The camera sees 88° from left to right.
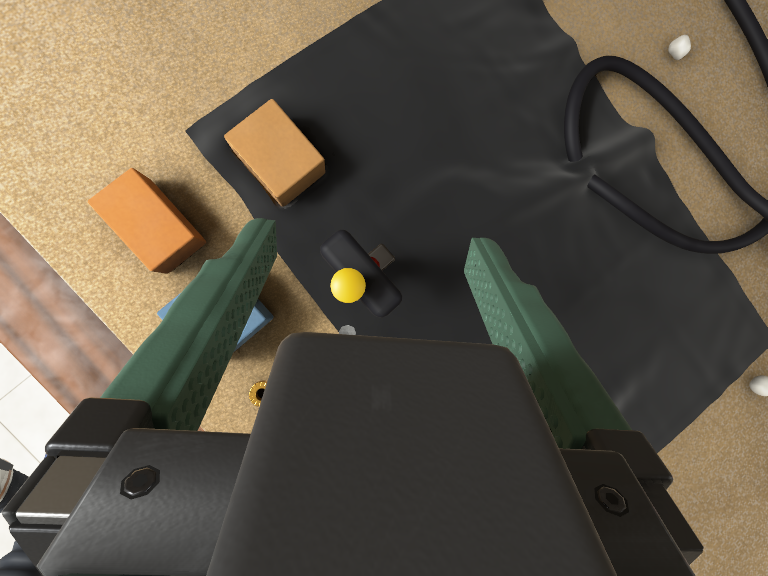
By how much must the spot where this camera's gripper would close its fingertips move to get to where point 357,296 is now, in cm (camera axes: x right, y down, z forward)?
(-1.1, 2.2, 5.7)

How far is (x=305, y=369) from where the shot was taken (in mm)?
44

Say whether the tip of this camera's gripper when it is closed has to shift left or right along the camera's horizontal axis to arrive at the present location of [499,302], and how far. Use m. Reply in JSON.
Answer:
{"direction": "right", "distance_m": 0.042}

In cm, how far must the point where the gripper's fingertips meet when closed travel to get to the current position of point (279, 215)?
33.8

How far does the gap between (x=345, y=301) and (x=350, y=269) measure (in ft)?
0.061

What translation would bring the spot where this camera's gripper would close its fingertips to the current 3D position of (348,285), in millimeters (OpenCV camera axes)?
(-16, 16, 54)

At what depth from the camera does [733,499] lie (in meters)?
0.556

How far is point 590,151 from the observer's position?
0.525 m

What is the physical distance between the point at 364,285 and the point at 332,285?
18 mm

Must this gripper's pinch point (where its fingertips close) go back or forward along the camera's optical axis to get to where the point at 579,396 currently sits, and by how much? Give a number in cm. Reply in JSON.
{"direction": "back", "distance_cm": 7.8}

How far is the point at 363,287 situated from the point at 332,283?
0.058ft

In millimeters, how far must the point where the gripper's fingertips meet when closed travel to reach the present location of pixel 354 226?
333

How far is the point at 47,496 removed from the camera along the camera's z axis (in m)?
0.059

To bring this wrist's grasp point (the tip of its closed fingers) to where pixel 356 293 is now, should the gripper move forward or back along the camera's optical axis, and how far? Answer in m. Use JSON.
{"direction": "forward", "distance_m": 0.055}

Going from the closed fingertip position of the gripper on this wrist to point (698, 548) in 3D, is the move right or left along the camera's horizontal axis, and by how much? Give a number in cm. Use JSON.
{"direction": "right", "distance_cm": 5.6}

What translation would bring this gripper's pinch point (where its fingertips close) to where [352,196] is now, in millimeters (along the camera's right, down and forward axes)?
(-35, -97, 324)

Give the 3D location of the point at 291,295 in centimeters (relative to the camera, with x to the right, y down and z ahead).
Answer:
(-11.4, 0.9, 48.6)

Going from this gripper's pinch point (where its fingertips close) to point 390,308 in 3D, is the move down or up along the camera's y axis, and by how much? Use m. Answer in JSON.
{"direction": "down", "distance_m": 0.030}

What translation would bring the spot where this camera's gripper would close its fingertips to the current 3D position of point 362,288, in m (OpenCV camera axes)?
(-0.008, 0.018, 0.057)

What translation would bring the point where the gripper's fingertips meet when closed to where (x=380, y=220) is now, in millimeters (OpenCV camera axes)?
(0, -68, 332)
